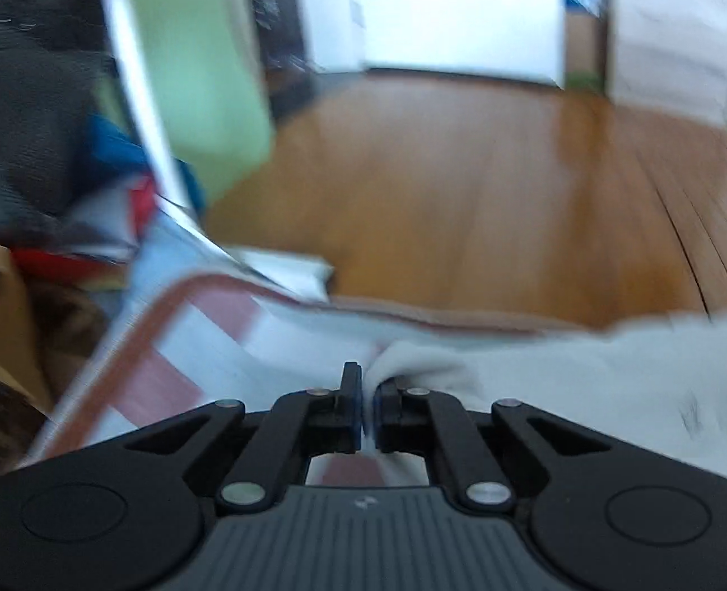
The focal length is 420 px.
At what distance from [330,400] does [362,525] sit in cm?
4.7

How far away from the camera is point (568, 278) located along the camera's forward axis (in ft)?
1.460

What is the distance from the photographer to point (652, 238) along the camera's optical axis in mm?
484

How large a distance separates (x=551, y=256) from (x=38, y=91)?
0.689 metres

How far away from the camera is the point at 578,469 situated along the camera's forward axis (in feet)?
0.216

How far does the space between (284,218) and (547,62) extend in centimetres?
107.0

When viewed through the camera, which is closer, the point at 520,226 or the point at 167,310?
the point at 167,310

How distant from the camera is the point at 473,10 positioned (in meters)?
1.105

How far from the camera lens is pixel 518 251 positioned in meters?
0.492

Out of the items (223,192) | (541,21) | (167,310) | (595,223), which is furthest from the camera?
(541,21)

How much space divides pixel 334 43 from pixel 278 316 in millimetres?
1407

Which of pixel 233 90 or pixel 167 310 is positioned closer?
pixel 167 310

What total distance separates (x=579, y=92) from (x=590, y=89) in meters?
0.082

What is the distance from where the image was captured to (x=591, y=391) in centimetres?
31.9

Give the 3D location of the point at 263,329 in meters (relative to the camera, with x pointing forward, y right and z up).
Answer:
(0.416, -0.101, -0.035)

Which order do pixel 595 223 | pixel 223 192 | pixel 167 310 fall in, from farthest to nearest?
pixel 223 192 > pixel 595 223 > pixel 167 310

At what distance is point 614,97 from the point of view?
3.348 feet

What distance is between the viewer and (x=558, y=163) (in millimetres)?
673

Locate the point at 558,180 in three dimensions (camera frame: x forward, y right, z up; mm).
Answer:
(625, 325, 191)

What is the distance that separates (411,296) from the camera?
1.489 ft

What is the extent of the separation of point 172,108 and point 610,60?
124.0cm

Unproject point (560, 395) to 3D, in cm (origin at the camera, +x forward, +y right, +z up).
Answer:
(32.2, 16.7, -8.6)
